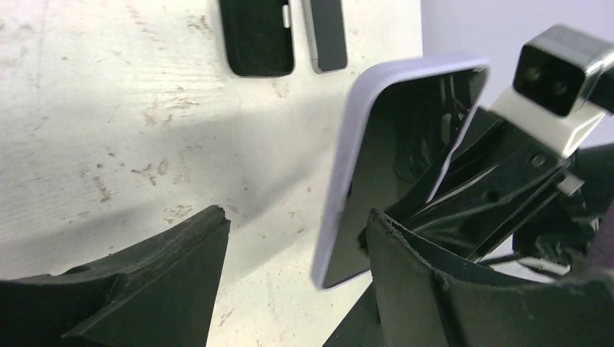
[request] To grab the black phone case near (256, 35), do I steer left or right?
[reply] left
[request] How far must you still advance to be level with the black phone case near (256, 35), in inches? A rough figure will do.
[reply] 7 inches
